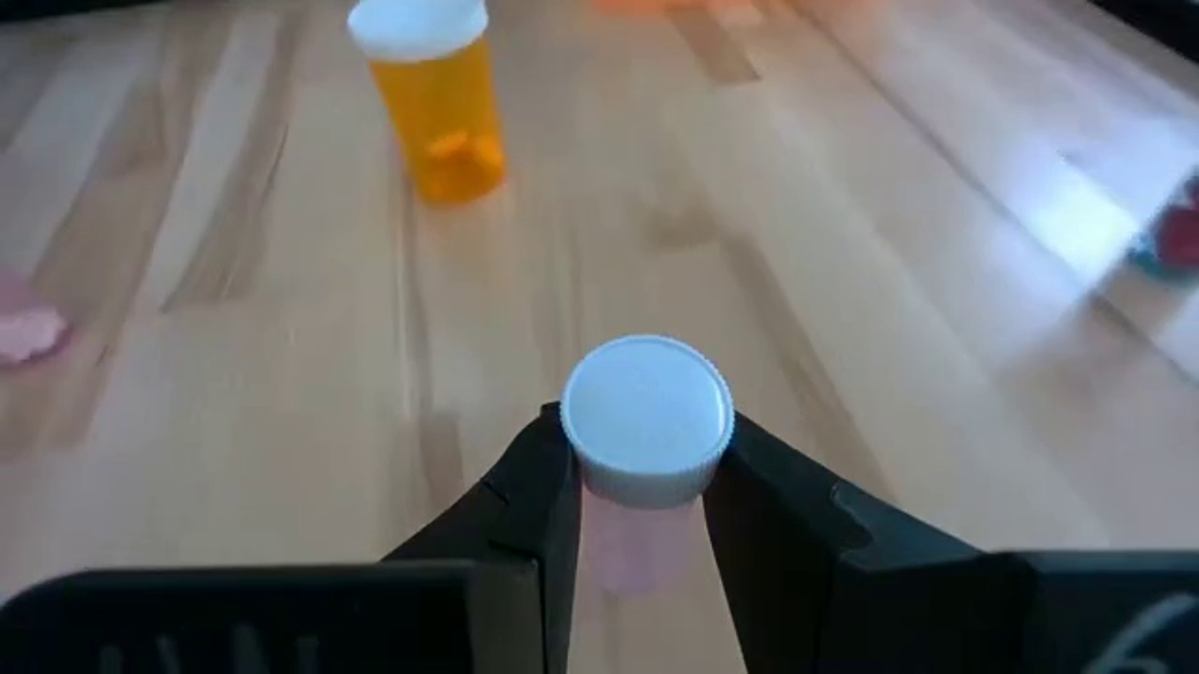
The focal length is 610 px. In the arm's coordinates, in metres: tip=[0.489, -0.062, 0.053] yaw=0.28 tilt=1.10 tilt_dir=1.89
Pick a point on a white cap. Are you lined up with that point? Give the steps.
White cap: pixel (647, 399)
Going straight down, the gripper lands at: (654, 434)
Error right in the image ≈ -0.002 m
Error up in the image ≈ -0.007 m (as if seen from straight overhead; perspective puts the point's pixel above the landing spot)
Image right, in the arm's axes = (cos(yaw), sin(yaw)) = (cos(0.28), sin(0.28)) = (0.961, 0.276)
Image up, in the arm's axes = (-sin(yaw), cos(yaw)) = (-0.276, 0.961)
Move = error right · image right + error up · image up = -0.002 · (0.961, 0.276) + (-0.007) · (-0.276, 0.961) = (0.000, -0.007) m
Goal = tip + move = (0.489, -0.062) + (0.000, -0.007) = (0.489, -0.069) m
Length of the move = √(0.000² + (-0.007)²) = 0.007 m
Lined up (within 0.02 m)? 0.007 < 0.02, so yes
